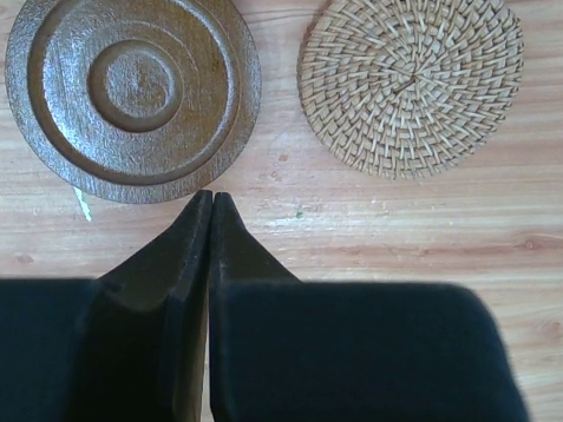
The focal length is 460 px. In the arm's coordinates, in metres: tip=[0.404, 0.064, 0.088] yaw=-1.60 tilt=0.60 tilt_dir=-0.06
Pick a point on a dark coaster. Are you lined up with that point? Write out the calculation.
Dark coaster: at (132, 64)
Where the gripper would land if lowered vertically: (215, 152)
Error right in the picture ≈ -0.035 m
Error up in the picture ≈ 0.039 m
Picture right, in the arm's axes = (cos(yaw), sin(yaw)) = (cos(-1.60), sin(-1.60)) = (-0.029, -1.000)
Picture up, in the arm's axes = (-sin(yaw), cos(yaw)) = (1.000, -0.029)
Move = error right × picture right + error up × picture up = -0.035 × (-0.029, -1.000) + 0.039 × (1.000, -0.029) = (0.040, 0.034) m
Goal = tip + move = (0.404, 0.064) + (0.040, 0.034) = (0.444, 0.098) m
Length of the move = √(0.040² + 0.034²) = 0.052 m
Lined up (within 0.02 m)? 0.052 ≥ 0.02, so no
